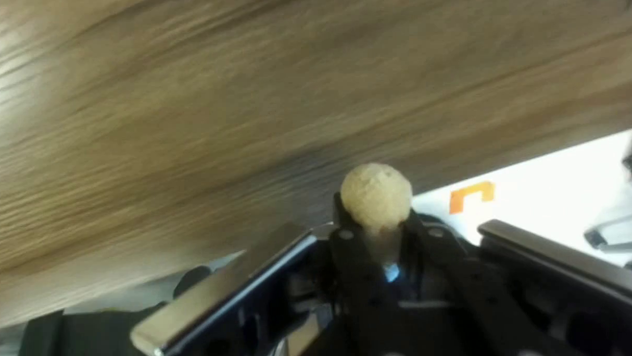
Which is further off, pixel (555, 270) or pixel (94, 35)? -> Pixel (94, 35).
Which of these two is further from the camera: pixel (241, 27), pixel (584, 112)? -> Pixel (584, 112).
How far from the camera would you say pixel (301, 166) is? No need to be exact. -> About 22 centimetres.
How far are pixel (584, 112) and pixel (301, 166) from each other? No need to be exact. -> About 16 centimetres.
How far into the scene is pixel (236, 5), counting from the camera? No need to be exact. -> About 16 centimetres.
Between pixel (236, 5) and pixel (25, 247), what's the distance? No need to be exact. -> About 21 centimetres.
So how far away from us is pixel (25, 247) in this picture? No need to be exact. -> About 24 centimetres.
